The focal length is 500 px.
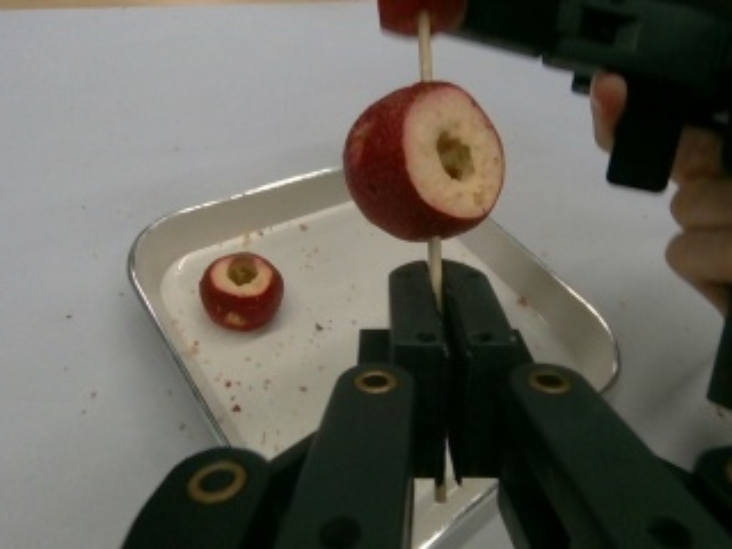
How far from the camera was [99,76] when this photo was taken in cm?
28.9

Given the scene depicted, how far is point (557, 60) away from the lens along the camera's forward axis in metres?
0.13

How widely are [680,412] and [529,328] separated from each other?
6.9cm

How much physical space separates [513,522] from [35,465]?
0.456ft

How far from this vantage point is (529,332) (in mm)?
209

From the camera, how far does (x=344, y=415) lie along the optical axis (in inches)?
2.45

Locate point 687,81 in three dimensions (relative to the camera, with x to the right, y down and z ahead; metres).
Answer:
(0.086, -0.052, 0.129)

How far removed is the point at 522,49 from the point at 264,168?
0.525 feet

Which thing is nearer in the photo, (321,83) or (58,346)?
(58,346)

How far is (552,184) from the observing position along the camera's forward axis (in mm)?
301

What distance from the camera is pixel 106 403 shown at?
160 mm

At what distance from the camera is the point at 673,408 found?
19.9 cm

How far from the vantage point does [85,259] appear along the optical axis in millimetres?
197

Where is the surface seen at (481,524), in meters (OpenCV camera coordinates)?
(0.036, 0.078, 0.152)

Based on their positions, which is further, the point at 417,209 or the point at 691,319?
the point at 691,319

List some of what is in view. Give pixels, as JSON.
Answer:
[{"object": "skewer", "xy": [433, 261]}]

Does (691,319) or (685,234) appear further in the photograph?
(691,319)

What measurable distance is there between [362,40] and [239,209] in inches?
9.96
